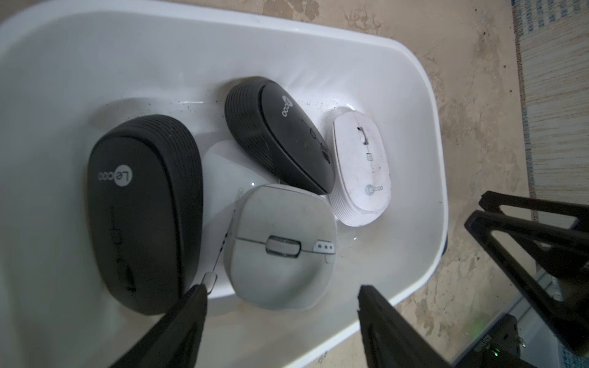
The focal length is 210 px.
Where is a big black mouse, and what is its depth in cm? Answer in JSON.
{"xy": [143, 207], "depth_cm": 9.0}
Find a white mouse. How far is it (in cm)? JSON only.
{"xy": [360, 168], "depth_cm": 17.3}
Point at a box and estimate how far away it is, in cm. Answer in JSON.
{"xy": [128, 48], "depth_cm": 8.7}
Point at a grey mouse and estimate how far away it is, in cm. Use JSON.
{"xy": [280, 245], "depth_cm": 10.1}
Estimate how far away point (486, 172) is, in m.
0.326
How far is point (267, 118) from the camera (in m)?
0.117
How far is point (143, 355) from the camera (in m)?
0.059
